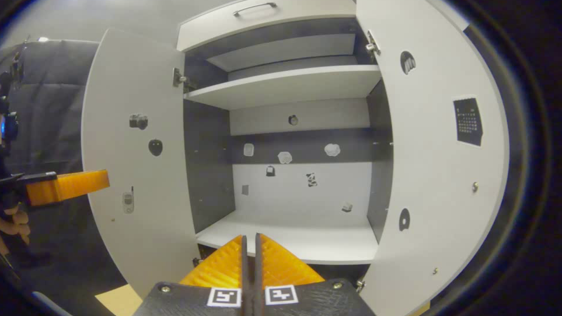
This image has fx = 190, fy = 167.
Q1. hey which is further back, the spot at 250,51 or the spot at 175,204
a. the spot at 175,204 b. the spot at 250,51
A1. b.

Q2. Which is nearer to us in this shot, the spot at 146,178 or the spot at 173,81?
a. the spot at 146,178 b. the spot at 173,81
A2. a.

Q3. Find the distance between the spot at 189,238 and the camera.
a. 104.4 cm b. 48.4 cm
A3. b.

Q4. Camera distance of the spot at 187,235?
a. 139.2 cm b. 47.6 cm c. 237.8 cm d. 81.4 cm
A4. b.

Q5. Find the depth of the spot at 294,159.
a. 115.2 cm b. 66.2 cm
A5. b.

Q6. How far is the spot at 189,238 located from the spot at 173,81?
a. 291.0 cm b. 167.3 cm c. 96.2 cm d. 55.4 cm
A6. d.

